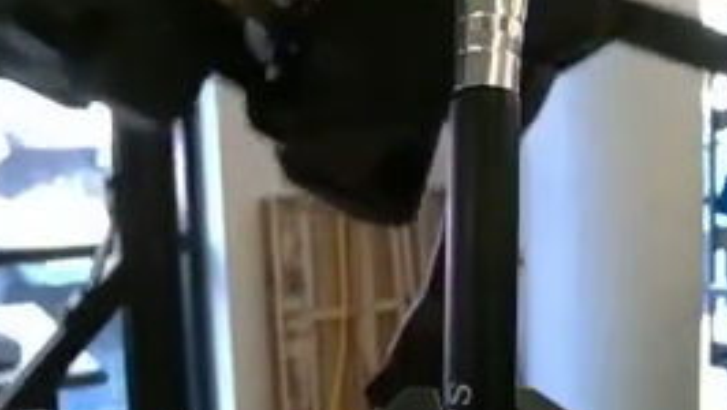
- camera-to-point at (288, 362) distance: 3.60 m
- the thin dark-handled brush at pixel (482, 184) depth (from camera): 0.10 m
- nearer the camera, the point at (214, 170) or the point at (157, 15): the point at (157, 15)
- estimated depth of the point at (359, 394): 3.74 m
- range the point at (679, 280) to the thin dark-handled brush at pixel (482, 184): 3.52 m
